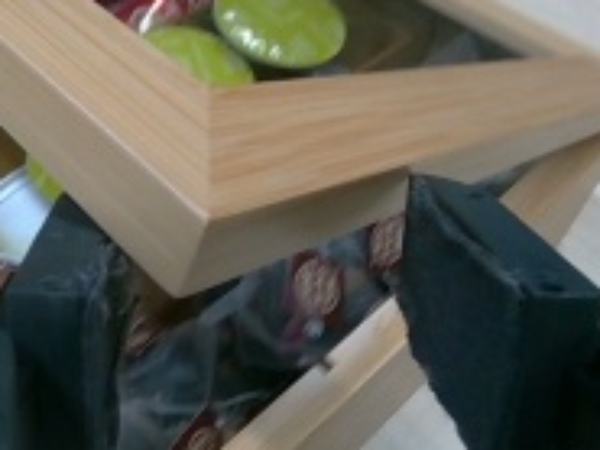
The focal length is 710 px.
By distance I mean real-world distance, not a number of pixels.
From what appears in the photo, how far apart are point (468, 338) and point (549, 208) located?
158 millimetres

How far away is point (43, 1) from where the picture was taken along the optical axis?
0.103 m

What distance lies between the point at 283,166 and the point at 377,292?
0.139 m

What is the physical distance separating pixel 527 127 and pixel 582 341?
10.2 centimetres

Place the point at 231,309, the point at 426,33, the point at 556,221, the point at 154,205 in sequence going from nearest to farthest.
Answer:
the point at 154,205 → the point at 231,309 → the point at 556,221 → the point at 426,33

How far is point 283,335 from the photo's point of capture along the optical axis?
205 millimetres

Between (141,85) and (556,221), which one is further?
(556,221)

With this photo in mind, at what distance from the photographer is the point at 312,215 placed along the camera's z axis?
0.091 metres

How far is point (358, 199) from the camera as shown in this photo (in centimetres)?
10.0

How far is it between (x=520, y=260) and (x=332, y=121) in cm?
3.9

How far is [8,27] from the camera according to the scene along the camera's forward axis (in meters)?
0.091

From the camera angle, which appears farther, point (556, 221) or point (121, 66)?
point (556, 221)

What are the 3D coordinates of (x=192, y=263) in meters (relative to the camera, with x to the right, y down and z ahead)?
(-0.012, 0.004, 0.076)

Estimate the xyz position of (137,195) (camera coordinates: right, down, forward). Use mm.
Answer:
(-18, -3, 77)

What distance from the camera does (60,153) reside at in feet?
0.280

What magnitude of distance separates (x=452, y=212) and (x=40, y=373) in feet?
0.169

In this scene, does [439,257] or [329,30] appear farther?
[329,30]

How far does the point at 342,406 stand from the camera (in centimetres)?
18.1

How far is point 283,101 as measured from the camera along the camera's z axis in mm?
104

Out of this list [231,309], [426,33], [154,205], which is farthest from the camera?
[426,33]

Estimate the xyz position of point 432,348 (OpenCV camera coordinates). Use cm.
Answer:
(1.6, 1.5, 8.9)

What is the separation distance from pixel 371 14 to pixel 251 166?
21.5 cm

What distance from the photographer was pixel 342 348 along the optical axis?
0.188 meters
